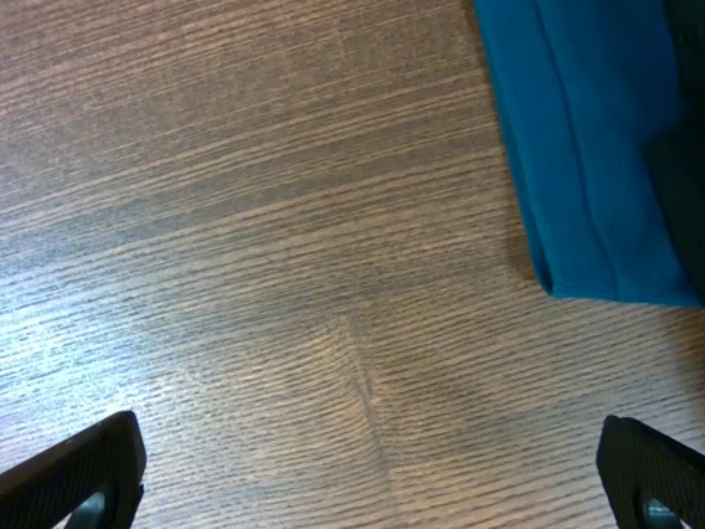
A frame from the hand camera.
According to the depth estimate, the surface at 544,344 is 16 cm from the camera.
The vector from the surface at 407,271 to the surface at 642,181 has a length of 8 cm.
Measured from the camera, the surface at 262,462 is 17 cm away.
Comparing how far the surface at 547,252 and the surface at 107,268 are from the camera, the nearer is the surface at 547,252.
